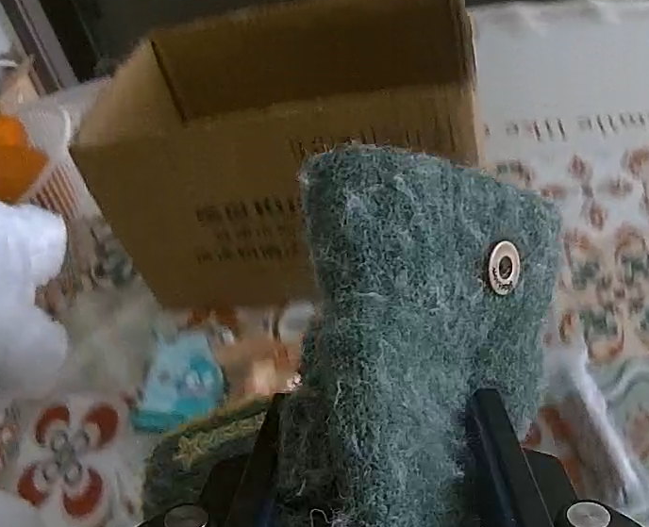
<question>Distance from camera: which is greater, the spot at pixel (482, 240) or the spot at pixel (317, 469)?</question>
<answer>the spot at pixel (482, 240)</answer>
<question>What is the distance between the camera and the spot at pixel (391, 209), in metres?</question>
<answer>0.103 metres</answer>
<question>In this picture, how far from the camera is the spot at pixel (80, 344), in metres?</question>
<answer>0.423 metres</answer>
